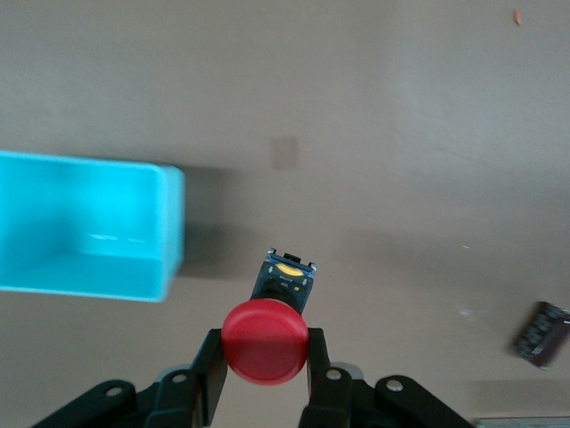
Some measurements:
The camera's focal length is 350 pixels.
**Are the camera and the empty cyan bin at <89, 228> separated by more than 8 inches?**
yep

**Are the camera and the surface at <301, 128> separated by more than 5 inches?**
yep

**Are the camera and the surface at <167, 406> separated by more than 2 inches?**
yep

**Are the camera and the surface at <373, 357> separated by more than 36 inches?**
nope

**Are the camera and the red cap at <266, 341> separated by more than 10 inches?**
nope

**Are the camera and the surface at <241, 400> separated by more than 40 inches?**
nope

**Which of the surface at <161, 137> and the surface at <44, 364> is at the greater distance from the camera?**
surface at <44, 364>

